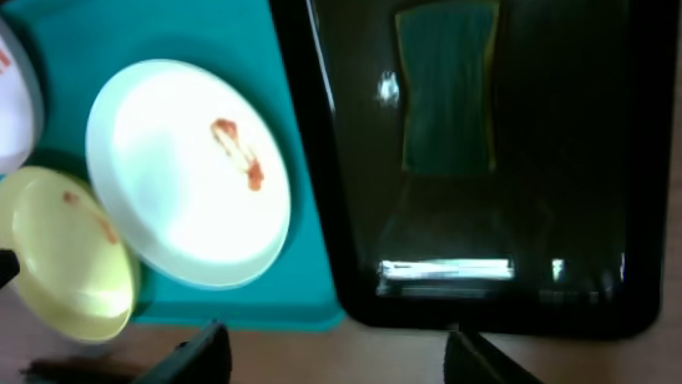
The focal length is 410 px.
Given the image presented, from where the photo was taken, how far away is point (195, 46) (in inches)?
11.51

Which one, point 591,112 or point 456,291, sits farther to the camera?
point 456,291

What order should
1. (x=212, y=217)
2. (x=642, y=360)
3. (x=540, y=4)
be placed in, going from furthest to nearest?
(x=212, y=217) > (x=642, y=360) > (x=540, y=4)

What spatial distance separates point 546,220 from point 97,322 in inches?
17.27

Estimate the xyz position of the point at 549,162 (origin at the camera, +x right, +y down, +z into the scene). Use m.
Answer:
(0.124, -0.017, 0.241)

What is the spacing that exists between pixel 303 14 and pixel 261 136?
0.093 meters

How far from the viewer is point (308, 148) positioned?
25.6 cm

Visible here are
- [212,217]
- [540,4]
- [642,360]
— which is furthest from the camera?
[212,217]

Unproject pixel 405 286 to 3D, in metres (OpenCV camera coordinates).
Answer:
(0.048, 0.071, 0.303)

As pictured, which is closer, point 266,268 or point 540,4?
point 540,4

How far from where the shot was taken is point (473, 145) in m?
0.251

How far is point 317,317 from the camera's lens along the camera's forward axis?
33.5 cm

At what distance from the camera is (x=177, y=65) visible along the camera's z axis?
0.296 metres

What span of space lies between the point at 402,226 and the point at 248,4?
18.4 cm

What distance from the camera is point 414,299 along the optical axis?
0.299m

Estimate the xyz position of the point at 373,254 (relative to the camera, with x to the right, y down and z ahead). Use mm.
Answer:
(24, 47, 302)

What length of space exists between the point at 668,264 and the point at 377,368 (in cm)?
22.5

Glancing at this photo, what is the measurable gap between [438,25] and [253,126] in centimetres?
14.5

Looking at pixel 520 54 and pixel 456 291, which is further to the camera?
pixel 456 291

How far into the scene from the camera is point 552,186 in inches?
9.65

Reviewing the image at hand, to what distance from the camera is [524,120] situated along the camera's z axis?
238 millimetres

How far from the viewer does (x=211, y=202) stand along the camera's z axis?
337mm

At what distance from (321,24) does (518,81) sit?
12.4cm
